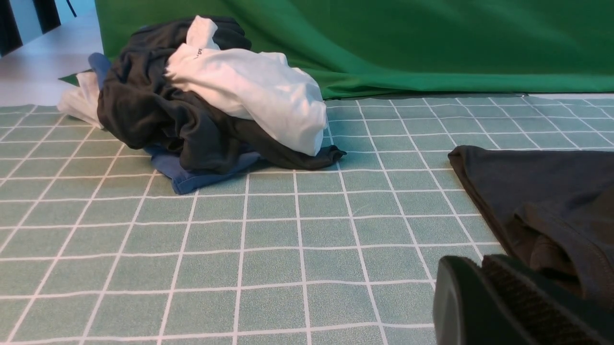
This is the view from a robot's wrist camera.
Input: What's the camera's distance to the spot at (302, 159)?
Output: 447 millimetres.
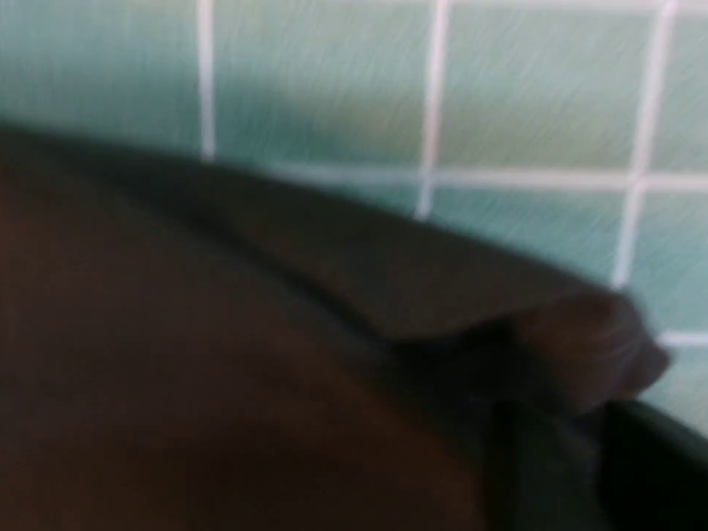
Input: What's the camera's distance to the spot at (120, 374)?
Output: 149 millimetres.
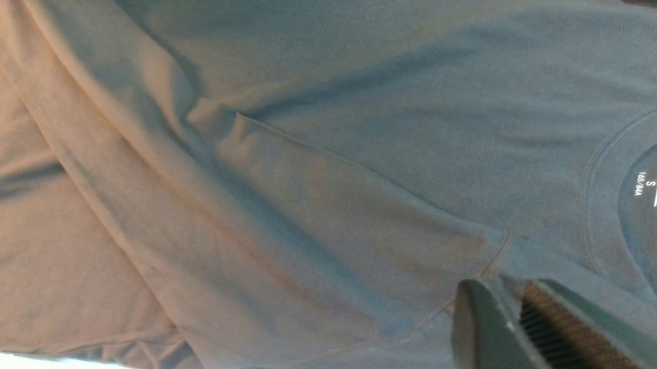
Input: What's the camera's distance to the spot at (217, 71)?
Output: 379 millimetres.
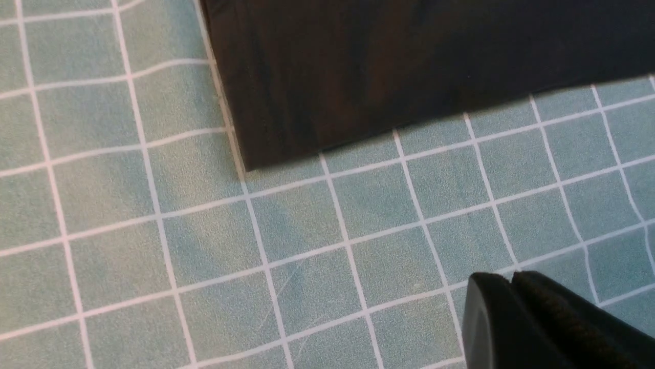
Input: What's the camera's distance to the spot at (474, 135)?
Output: 288 millimetres.
